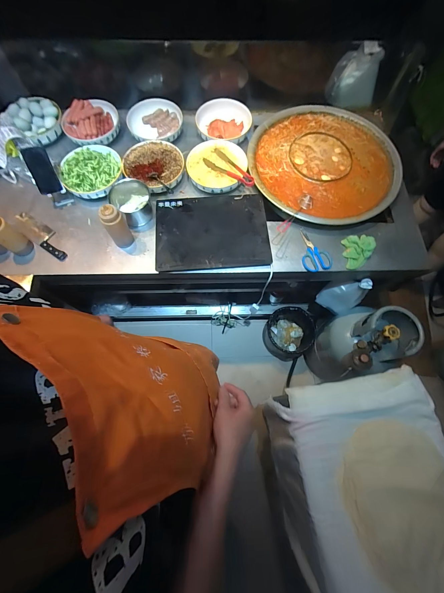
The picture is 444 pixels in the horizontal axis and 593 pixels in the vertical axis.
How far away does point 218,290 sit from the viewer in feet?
4.075

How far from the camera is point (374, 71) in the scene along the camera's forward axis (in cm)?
101.1

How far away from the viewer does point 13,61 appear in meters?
1.071

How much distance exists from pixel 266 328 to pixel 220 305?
0.984 ft

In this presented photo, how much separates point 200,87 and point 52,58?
1.990 feet

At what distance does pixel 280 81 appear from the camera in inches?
47.85

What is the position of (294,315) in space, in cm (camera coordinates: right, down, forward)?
(41.1, 10.5, 146.5)

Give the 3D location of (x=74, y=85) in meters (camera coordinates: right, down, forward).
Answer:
(-0.621, -0.885, 1.088)

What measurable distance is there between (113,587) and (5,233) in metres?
0.950

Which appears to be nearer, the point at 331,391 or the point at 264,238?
the point at 331,391

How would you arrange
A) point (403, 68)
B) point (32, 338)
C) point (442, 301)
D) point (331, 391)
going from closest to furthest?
point (32, 338) → point (331, 391) → point (403, 68) → point (442, 301)

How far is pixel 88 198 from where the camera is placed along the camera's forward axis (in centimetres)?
94.4

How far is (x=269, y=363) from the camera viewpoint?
155.8 cm

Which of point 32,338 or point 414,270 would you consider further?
point 414,270

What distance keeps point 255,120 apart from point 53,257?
0.981 metres

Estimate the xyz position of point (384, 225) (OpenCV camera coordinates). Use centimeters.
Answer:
(60.9, -26.5, 97.2)

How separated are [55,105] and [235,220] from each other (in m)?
0.864

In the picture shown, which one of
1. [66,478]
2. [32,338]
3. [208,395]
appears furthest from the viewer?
[208,395]

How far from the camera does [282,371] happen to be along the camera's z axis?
1523 millimetres

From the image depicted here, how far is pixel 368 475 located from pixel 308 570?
0.334m

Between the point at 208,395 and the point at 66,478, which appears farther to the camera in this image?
the point at 208,395

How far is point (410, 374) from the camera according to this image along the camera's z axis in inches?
26.87

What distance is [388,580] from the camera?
0.535 m
